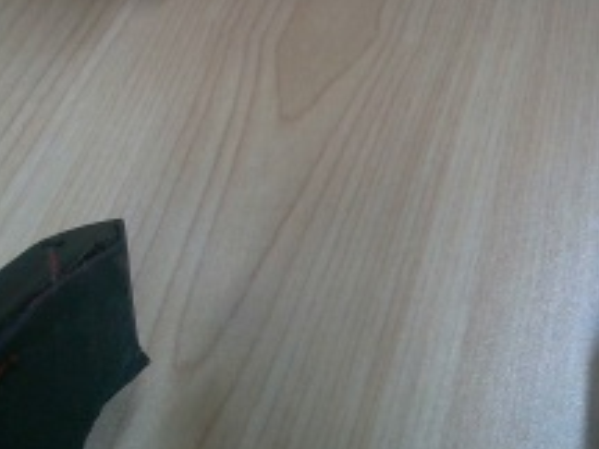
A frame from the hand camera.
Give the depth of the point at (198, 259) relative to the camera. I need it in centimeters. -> 12.1 centimeters.
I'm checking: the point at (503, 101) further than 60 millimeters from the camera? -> yes
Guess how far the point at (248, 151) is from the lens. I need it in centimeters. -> Around 13.3 centimeters.
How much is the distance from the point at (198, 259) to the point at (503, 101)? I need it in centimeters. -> About 7.5 centimeters.
